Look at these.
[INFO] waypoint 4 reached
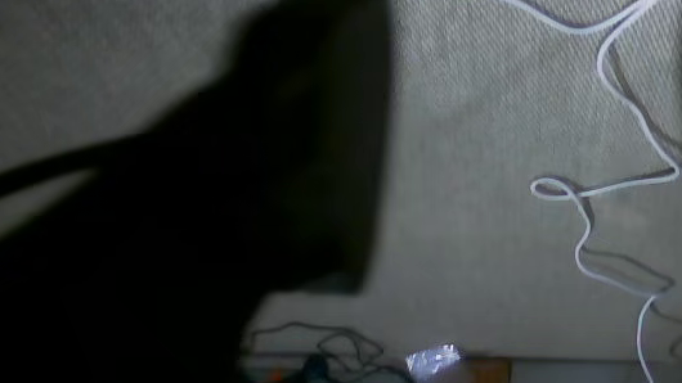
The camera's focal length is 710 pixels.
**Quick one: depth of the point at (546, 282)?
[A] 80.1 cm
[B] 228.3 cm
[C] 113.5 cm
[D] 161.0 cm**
C

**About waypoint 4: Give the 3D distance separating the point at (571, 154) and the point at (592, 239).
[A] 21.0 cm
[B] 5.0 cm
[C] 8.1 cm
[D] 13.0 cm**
A

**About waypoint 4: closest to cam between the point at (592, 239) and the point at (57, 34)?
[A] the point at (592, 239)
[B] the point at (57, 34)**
B

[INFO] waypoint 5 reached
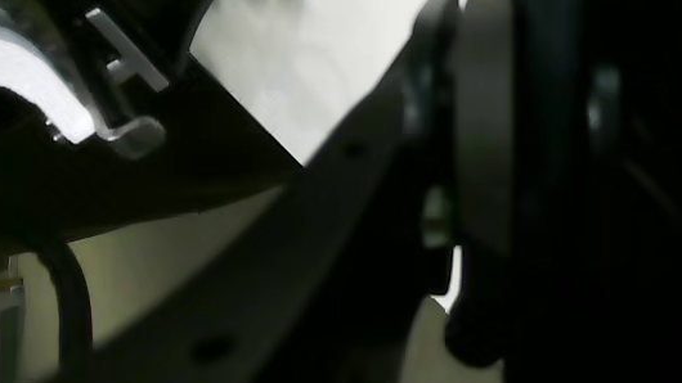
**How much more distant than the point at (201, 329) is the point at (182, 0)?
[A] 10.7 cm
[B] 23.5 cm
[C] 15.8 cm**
B

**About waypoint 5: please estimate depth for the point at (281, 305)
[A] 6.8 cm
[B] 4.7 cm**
A

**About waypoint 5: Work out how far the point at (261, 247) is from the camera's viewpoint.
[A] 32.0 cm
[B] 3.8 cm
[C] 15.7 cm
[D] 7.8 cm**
D

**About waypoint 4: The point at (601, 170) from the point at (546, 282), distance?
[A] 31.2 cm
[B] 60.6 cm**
A

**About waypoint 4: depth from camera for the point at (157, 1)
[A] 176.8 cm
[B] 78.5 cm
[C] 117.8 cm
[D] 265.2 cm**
B

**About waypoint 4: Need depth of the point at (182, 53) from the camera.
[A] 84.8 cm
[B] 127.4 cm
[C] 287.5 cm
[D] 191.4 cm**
A

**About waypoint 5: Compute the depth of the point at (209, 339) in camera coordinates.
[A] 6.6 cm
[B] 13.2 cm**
A

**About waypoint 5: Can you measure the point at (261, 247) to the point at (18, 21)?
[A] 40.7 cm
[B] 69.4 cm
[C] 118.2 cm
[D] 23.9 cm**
D

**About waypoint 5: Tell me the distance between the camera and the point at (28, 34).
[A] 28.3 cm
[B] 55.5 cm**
A

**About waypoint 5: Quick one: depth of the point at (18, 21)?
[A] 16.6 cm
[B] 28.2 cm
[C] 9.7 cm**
B

